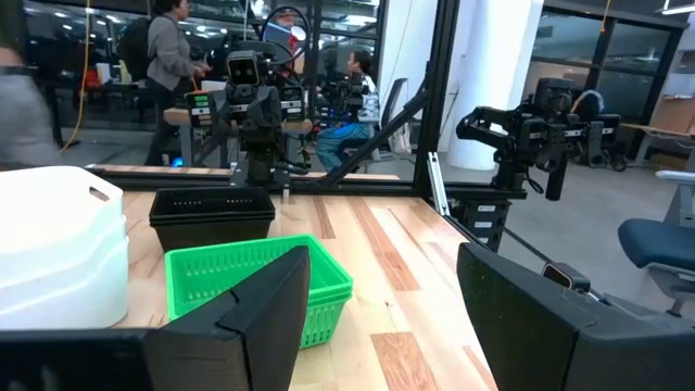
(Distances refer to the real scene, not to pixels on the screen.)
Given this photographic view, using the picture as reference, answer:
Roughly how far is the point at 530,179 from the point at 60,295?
957 mm

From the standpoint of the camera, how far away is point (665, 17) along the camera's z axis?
13.154ft

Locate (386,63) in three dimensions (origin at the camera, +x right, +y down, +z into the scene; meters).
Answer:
(0.394, -1.518, 3.928)

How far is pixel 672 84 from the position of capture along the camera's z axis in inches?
158.09

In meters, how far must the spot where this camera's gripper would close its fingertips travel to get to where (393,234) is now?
0.527

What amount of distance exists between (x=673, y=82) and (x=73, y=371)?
18.452ft

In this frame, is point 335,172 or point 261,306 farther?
point 335,172

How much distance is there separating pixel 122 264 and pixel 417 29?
163.16 inches

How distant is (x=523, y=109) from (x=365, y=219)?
0.507 meters

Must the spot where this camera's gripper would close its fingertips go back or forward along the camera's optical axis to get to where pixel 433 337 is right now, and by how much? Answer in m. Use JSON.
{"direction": "forward", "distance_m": 0.261}

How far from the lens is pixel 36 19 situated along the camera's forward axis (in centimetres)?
327.5

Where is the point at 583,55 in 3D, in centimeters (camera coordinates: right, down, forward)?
(277.5, -170.7, 414.5)

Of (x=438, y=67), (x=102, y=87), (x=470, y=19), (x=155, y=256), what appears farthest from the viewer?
(x=470, y=19)

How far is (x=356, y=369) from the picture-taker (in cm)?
31.6

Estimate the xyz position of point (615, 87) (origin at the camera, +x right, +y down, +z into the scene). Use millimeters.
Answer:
(3204, -1354, 4214)

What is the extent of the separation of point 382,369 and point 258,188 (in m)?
0.377

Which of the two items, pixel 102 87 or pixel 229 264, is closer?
pixel 229 264

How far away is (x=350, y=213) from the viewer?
710 millimetres

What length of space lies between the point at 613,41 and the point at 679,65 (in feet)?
2.447

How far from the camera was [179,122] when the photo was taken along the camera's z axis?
204.6 centimetres

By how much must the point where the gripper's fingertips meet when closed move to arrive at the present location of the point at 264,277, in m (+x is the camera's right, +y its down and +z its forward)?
(-0.030, -0.001, -0.029)

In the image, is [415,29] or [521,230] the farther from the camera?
[415,29]

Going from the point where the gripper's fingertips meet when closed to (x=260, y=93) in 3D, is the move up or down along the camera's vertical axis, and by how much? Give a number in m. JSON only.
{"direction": "up", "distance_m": 0.180}

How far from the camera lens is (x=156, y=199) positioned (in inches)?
19.90

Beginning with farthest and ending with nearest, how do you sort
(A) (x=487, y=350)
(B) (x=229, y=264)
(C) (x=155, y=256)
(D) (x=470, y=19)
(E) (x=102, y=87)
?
(D) (x=470, y=19), (E) (x=102, y=87), (C) (x=155, y=256), (B) (x=229, y=264), (A) (x=487, y=350)

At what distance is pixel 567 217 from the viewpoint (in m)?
3.355

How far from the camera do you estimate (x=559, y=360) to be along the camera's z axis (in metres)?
0.060
